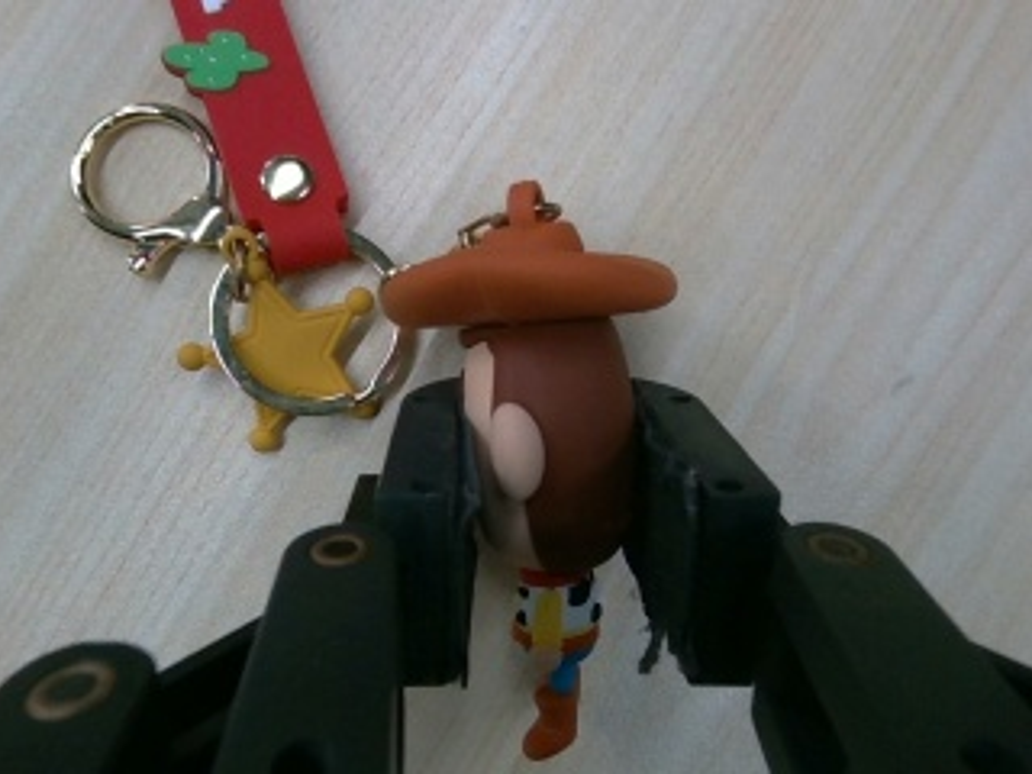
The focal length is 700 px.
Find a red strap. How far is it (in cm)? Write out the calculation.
Position in the image: (266, 111)
Endpoints: (219, 144), (316, 109)
Span in the image = sqrt((316 - 219)**2 + (144 - 109)**2) = 103 px
Real span ~ 1.5 cm
Distance from the camera = focal length * real span / span in the image = 700 * 1.5 / 103 = 10.2 cm
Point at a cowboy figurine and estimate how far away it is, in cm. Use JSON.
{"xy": [530, 295], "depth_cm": 7.2}
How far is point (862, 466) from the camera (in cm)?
11.3
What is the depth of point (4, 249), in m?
0.111
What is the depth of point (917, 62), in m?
0.116
